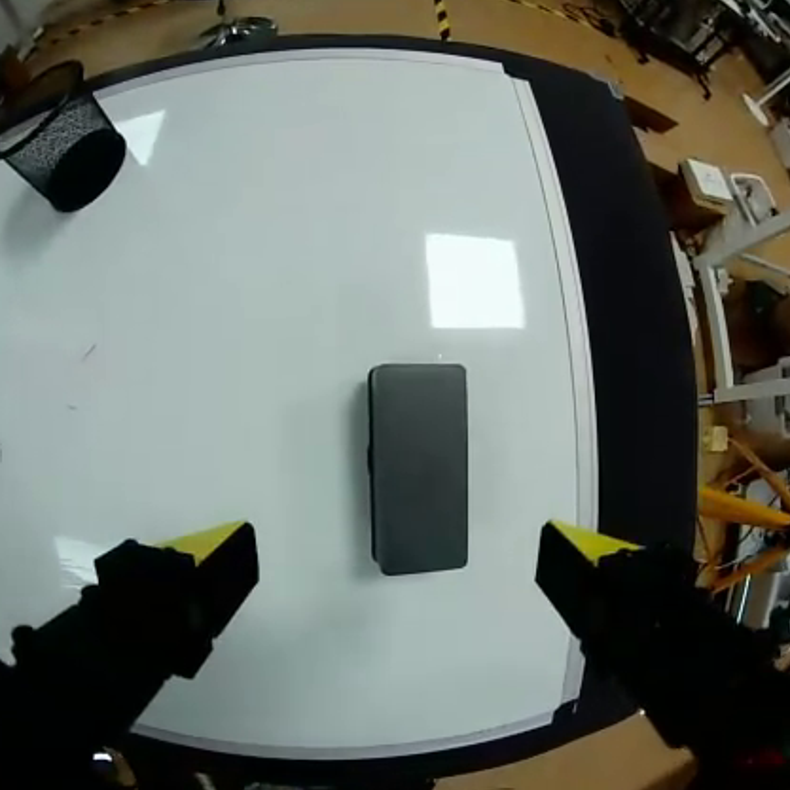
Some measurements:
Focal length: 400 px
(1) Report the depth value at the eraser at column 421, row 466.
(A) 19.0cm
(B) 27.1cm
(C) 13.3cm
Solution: (A) 19.0cm
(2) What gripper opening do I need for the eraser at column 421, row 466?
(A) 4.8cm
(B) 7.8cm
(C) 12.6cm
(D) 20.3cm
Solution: (A) 4.8cm
